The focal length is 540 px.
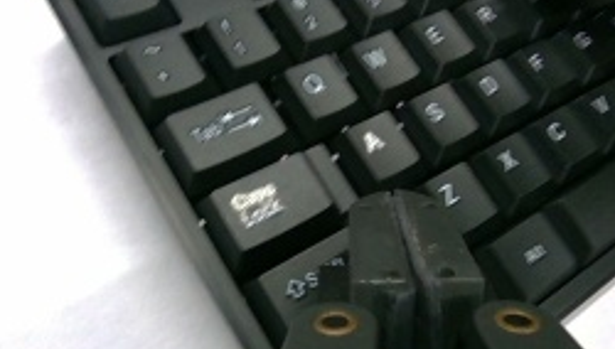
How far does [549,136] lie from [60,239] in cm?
11.7

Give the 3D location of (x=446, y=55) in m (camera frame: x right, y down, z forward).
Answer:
(0.035, -0.030, 0.135)

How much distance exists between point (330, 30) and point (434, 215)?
0.207ft

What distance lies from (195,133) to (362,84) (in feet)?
0.14

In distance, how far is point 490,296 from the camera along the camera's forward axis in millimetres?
111

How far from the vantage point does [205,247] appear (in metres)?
0.11

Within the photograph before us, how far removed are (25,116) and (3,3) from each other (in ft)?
0.11

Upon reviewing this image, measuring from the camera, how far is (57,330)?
0.11m

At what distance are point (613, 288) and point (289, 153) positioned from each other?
9.6 cm

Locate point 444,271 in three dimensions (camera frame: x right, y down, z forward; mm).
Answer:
(19, 13, 71)

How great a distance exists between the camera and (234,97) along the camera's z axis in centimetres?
11.8

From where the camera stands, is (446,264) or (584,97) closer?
(446,264)

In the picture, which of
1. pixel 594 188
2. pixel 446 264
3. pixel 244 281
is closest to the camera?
pixel 446 264

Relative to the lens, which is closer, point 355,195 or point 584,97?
point 355,195

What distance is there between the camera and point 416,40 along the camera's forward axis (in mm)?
136

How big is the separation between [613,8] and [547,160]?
0.06 metres

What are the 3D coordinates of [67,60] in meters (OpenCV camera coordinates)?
(-0.059, -0.028, 0.138)

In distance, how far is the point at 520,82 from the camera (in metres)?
0.14

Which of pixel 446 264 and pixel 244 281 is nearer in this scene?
pixel 446 264

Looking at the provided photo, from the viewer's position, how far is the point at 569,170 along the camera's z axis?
5.09 inches

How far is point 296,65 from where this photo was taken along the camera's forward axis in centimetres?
13.1

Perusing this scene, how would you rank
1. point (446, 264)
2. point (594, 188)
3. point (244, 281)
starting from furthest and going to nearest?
point (594, 188) > point (244, 281) > point (446, 264)

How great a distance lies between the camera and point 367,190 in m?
0.12
